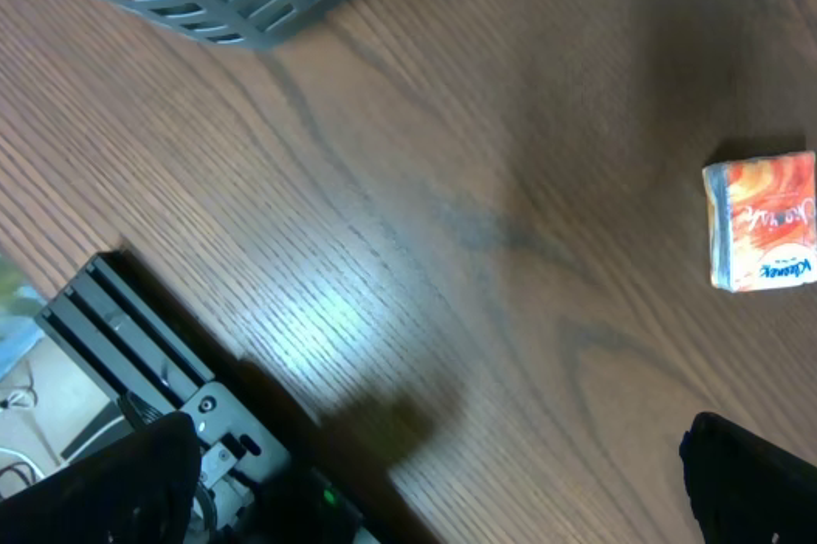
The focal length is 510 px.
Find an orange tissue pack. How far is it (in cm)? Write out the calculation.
Position in the image: (761, 188)
Edge pixels: (758, 161), (769, 287)
Size in pixels = sqrt((769 - 758)**2 + (287 - 161)**2) = 126 px
Physical size ~ 7.0 cm
Distance = focal length * physical size / size in pixels = 510 * 7.0 / 126 = 28.3 cm
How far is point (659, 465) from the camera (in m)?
0.32
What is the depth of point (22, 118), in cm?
31.8
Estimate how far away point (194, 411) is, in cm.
29.6
